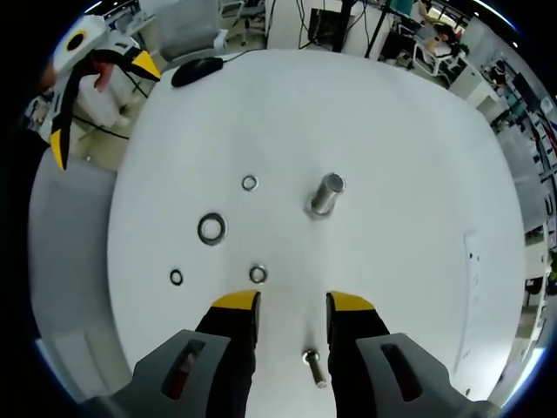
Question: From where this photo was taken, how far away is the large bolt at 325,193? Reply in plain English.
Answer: Judging by eye, the large bolt at 325,193 is 5.8 inches from the camera.

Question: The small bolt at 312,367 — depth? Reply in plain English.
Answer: Along the camera's viewing axis, the small bolt at 312,367 is 5.9 inches out.

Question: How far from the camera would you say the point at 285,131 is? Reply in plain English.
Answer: In camera coordinates, the point at 285,131 has a depth of 8.9 inches.

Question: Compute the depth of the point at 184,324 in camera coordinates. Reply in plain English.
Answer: The depth of the point at 184,324 is 6.3 inches.

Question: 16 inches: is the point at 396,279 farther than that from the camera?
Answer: No.

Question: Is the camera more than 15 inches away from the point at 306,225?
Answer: No.

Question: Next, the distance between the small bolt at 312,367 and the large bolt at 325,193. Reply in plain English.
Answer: The distance from the small bolt at 312,367 to the large bolt at 325,193 is 7.3 inches.

